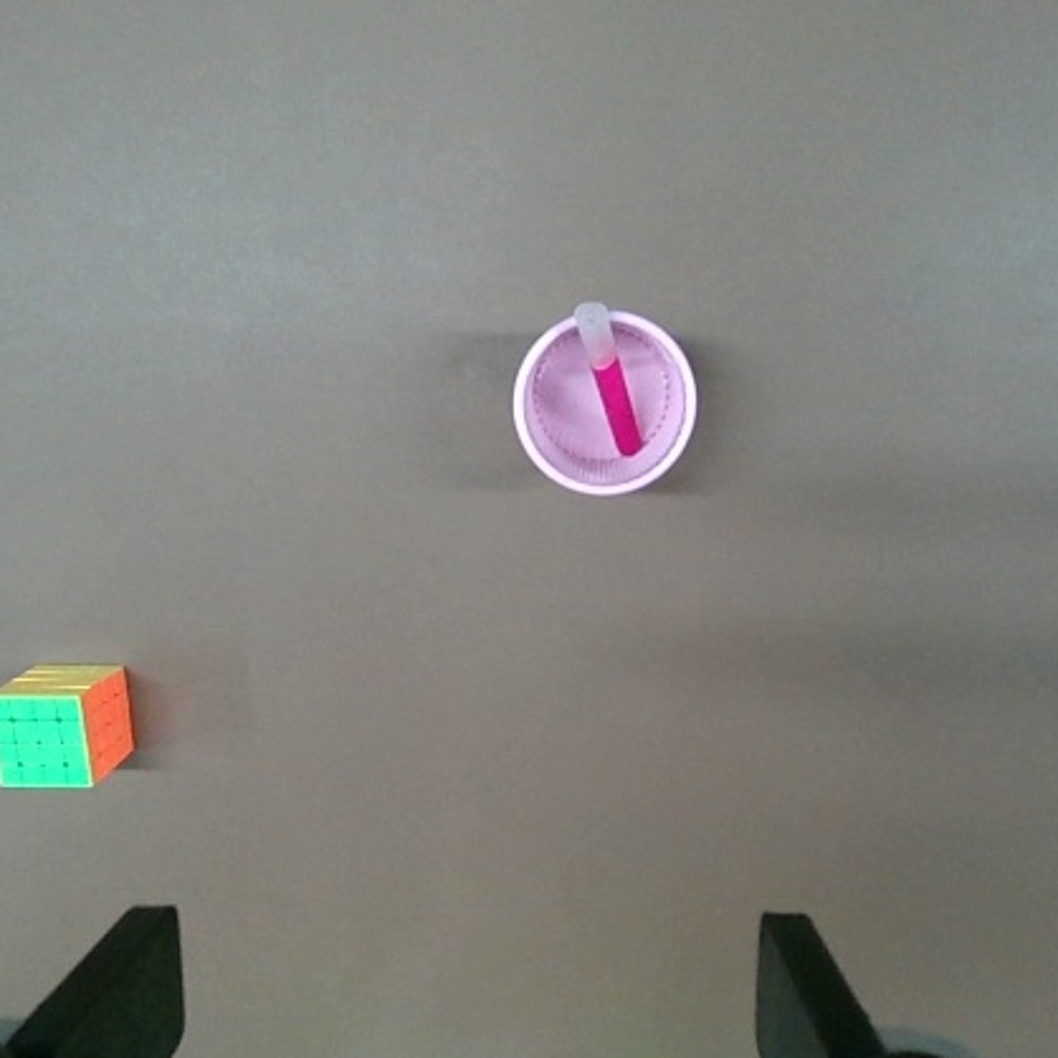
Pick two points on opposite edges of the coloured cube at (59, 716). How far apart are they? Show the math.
True size ≈ 7.4 cm
Edge pixels: (59, 666), (59, 785)
Apparent size = 785 - 666 = 119 px
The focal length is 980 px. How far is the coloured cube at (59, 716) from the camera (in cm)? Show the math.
Depth = focal length × true size / apparent size = 980 × 7.4 / 119 = 60.9 cm
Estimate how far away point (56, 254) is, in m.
0.57
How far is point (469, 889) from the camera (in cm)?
65.9
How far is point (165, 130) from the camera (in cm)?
55.0
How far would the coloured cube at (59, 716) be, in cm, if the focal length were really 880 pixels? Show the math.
Depth = focal length × true size / apparent size = 880 × 7.4 / 119 = 54.7 cm
